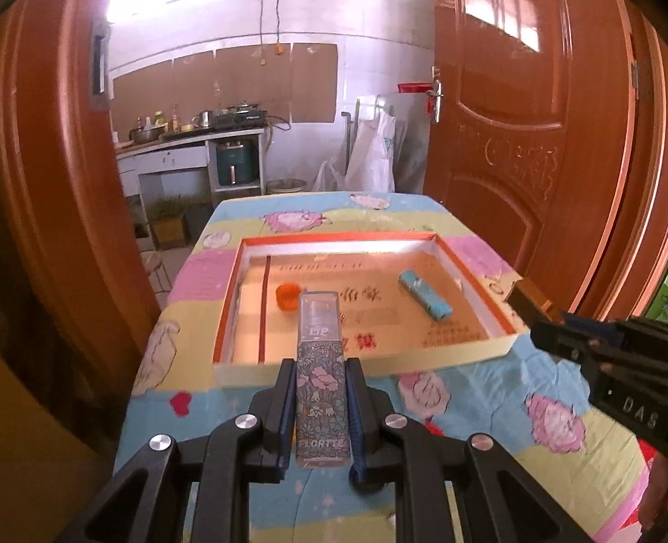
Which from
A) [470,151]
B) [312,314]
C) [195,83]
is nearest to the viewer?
[312,314]

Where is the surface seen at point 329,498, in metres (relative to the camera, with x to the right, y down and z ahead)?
(-0.002, 0.156, 0.150)

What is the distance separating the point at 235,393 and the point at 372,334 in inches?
5.77

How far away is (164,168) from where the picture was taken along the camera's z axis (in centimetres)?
144.3

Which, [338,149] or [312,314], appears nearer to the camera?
[312,314]

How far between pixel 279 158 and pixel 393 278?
6.227 feet

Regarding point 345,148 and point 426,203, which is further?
point 345,148

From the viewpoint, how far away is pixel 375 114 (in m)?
1.982

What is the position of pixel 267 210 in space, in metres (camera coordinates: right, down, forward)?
(-0.139, -0.131, 0.579)

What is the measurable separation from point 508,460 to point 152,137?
199.1 cm

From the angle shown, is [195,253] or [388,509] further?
[195,253]

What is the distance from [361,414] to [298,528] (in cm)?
14.0

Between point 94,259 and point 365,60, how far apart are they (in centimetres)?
228.1

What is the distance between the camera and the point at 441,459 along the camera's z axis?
59 millimetres

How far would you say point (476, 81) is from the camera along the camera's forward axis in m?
0.694

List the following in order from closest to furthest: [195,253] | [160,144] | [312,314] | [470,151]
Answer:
[312,314] < [195,253] < [470,151] < [160,144]

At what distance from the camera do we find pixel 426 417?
0.677ft

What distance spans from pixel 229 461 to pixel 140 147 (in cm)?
190.8

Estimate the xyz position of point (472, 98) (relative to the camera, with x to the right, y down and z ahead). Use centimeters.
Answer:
(46.8, -58.9, 74.1)

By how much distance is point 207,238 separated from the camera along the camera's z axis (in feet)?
1.525

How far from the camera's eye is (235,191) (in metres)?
1.712

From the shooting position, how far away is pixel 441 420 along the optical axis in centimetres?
20.3

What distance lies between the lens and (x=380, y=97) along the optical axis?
1903mm
